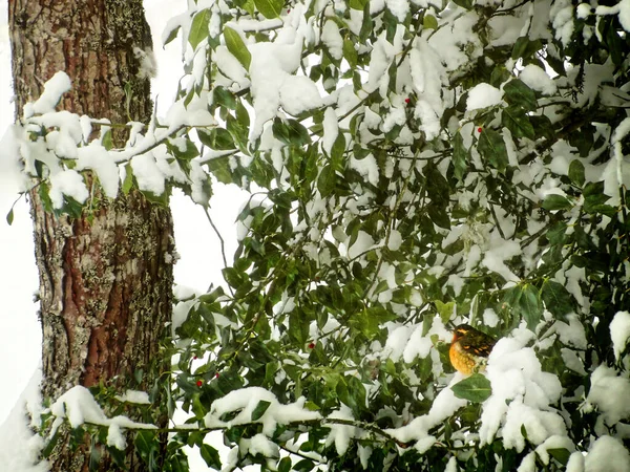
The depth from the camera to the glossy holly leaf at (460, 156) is 4.6 ft.
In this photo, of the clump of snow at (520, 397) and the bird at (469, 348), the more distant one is the bird.
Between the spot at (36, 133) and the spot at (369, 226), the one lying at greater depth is the spot at (369, 226).
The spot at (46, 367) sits 5.4 ft from the camera.
